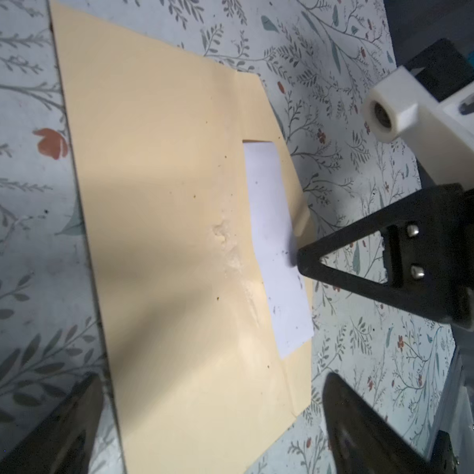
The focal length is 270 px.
[request] How far in front of the end effector tip, along its axis, is the envelope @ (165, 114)?
[reply] Approx. 9.1cm.
[request] Is the gripper to the left of the envelope in the image?
[reply] No.
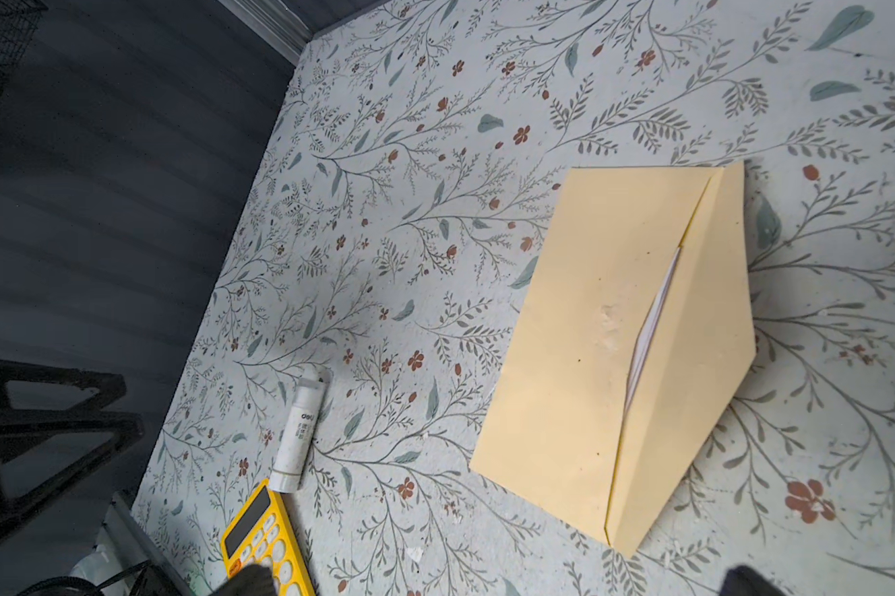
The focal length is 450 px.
[request] How far in front of the end effector tip, along its axis, is the envelope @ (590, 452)?
[reply] Approx. 14.9cm.
[request] Is the gripper to the left of the white glue stick in the image?
[reply] No.
